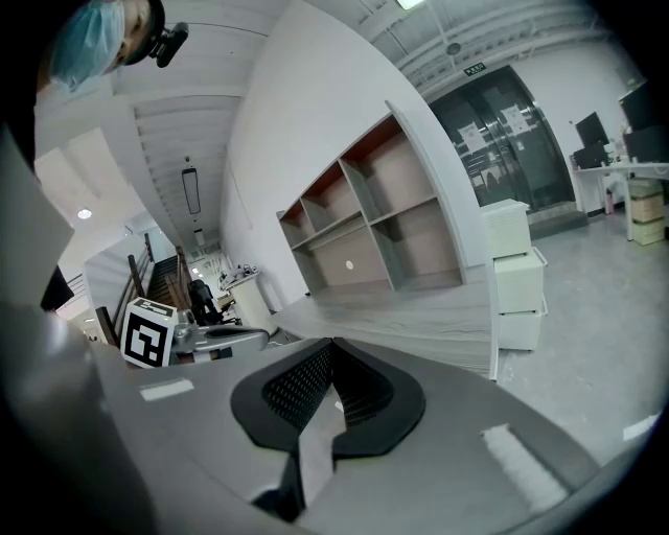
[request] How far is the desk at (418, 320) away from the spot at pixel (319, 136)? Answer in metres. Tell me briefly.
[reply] 0.898 m
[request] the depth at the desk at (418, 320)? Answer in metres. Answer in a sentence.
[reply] The desk at (418, 320) sits about 0.347 m away.
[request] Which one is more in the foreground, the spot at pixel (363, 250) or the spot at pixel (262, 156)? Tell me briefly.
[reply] Going with the spot at pixel (363, 250).
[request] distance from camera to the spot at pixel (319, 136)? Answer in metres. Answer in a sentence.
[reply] It's about 0.680 m away.
